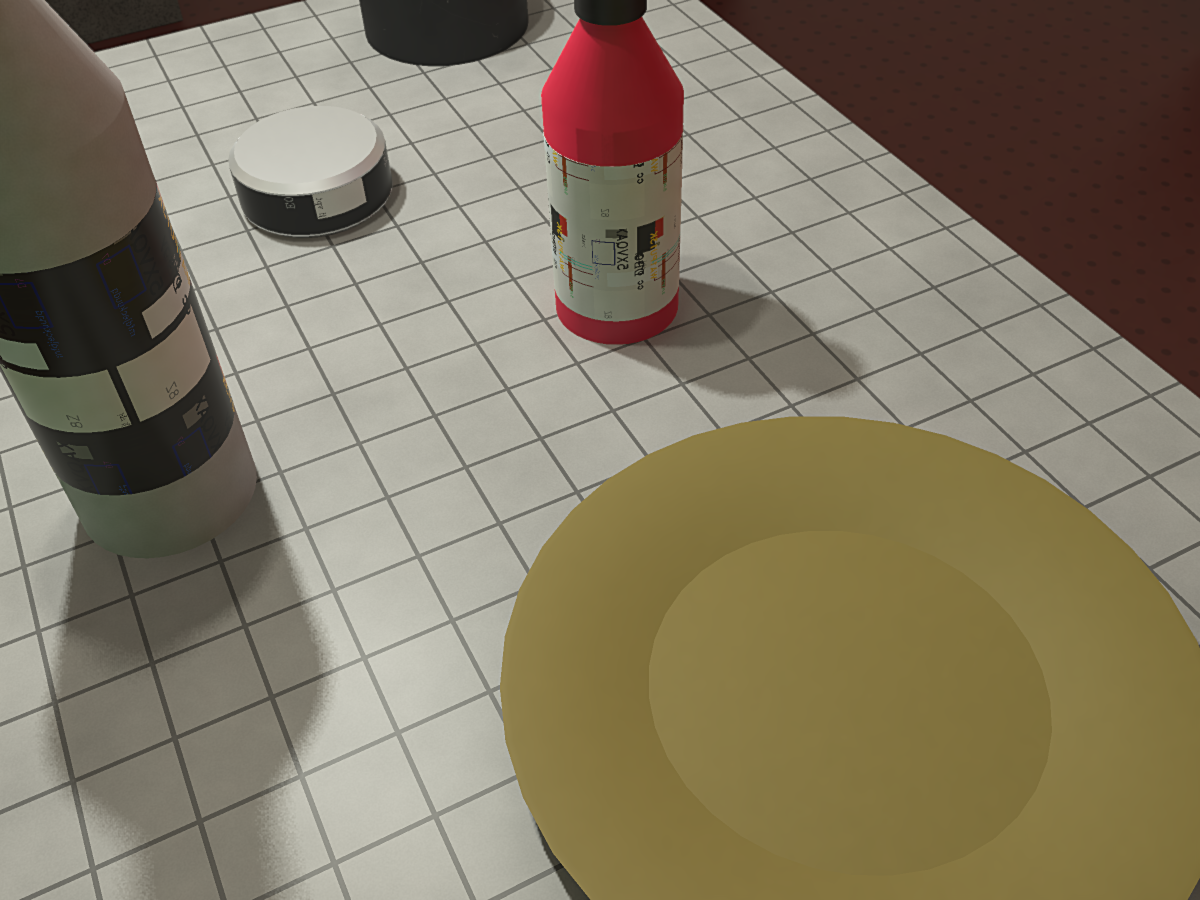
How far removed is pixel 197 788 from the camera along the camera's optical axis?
42.6 centimetres

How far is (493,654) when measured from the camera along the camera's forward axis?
1.515 feet

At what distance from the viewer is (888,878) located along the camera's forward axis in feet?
1.287

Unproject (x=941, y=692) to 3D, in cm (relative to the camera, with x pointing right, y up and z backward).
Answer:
(12.6, -8.9, -44.0)

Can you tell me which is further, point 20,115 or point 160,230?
point 160,230

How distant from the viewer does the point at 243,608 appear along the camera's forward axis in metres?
0.480

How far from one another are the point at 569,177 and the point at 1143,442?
0.279 metres

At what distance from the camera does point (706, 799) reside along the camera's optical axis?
1.357 ft

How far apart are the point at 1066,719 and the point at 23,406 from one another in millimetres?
400

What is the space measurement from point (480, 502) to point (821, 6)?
95.03 inches

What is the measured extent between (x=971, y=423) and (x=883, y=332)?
0.229 feet

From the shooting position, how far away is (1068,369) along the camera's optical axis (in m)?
0.562

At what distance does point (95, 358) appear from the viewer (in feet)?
1.381

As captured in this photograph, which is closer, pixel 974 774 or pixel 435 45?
pixel 974 774

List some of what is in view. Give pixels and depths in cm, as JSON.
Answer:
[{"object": "can", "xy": [311, 171], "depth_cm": 63.1}, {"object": "bottle", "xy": [614, 176], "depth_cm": 51.3}]

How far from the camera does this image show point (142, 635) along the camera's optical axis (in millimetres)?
472

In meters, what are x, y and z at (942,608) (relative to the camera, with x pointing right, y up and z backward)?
(0.134, -0.062, -0.466)
